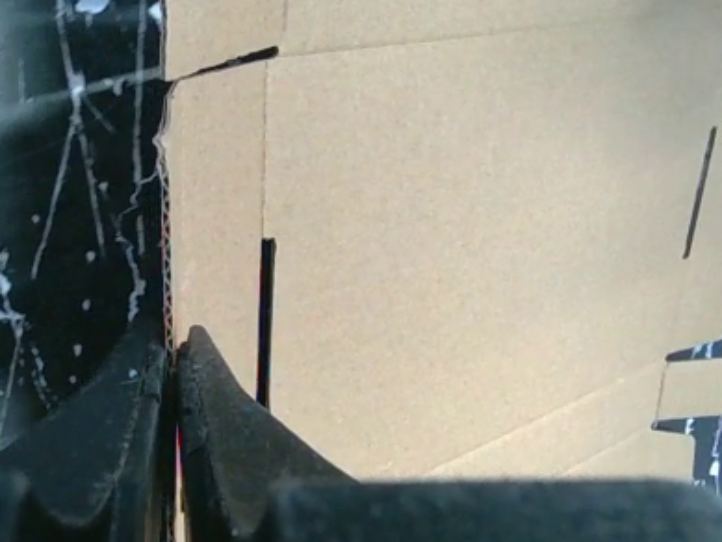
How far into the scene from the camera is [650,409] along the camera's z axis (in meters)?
0.339

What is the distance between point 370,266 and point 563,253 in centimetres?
8.2

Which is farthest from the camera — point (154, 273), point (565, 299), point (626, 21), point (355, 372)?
point (565, 299)

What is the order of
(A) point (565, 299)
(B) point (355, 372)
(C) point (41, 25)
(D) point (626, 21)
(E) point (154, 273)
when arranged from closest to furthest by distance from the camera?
1. (C) point (41, 25)
2. (E) point (154, 273)
3. (B) point (355, 372)
4. (D) point (626, 21)
5. (A) point (565, 299)

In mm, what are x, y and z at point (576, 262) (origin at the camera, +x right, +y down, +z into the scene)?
(65, -3, 271)

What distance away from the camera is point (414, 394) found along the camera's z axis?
237mm

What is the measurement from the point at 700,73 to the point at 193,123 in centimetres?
19.4

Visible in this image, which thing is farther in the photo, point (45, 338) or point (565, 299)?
point (565, 299)

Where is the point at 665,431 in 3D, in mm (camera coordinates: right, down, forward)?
(117, 64, 354)

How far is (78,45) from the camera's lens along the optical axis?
162 mm

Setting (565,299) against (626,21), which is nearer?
(626,21)

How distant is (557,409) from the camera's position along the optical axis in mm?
293

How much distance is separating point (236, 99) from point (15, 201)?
5.1 centimetres

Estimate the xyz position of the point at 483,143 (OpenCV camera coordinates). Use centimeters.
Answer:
(3.1, -3.4, 22.2)

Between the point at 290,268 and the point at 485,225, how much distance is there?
0.220 feet

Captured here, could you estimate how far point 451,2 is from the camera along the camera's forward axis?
0.640 feet

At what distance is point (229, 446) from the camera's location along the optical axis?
0.088 metres

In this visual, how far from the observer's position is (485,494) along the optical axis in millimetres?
36

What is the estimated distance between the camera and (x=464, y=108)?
21.2cm

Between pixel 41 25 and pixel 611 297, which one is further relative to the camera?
pixel 611 297

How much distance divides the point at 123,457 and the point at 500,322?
18.3 centimetres

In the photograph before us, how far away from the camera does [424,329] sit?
23.1 cm

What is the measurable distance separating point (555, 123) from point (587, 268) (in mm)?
57
